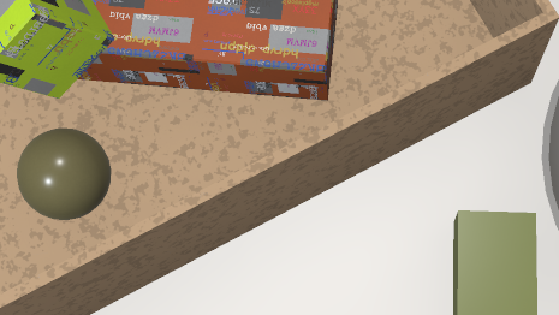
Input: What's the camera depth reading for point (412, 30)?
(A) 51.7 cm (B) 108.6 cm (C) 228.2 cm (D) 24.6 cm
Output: (A)
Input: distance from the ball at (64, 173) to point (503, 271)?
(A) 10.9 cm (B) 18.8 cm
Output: (B)
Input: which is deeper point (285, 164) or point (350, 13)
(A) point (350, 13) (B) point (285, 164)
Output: (A)
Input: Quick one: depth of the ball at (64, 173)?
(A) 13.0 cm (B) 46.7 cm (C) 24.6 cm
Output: (B)
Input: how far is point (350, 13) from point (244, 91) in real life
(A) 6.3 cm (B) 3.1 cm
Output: (A)
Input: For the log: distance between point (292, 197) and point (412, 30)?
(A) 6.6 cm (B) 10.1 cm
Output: (B)
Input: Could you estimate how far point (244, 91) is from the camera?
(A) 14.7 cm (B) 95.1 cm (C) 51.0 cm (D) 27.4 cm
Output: (C)
